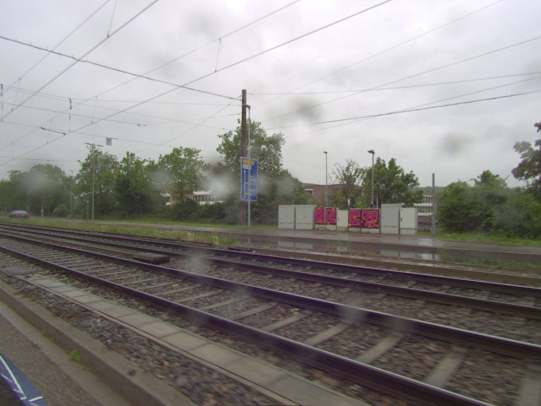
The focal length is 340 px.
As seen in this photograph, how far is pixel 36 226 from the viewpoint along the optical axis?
30.1 metres

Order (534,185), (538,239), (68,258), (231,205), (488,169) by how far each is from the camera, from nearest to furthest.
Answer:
(68,258)
(538,239)
(488,169)
(534,185)
(231,205)

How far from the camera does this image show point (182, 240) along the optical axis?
14.8 metres

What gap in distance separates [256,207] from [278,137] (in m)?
10.0

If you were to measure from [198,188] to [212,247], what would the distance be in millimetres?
44216

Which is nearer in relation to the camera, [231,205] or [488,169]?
[488,169]

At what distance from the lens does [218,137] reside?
144 feet

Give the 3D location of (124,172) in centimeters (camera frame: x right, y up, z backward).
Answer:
(-2373, 491, -5516)

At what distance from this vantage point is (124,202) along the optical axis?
194ft

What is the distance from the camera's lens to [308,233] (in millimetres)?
18892

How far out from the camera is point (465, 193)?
17513 mm

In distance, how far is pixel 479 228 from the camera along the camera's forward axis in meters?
16.8

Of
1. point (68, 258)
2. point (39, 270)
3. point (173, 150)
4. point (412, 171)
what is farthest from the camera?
point (173, 150)

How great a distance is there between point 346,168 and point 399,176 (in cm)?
1581

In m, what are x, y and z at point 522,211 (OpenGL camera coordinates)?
(11.98, -0.42, -15.87)

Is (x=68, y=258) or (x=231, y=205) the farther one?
(x=231, y=205)

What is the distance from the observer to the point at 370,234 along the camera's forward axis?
1904cm

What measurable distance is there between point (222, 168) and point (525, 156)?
36.1 meters

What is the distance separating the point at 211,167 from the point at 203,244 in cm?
4221

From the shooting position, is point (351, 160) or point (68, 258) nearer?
point (68, 258)

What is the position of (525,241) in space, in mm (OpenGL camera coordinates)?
(9955, -1452, -13017)

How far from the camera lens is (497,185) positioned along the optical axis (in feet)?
55.0

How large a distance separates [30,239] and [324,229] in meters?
16.4
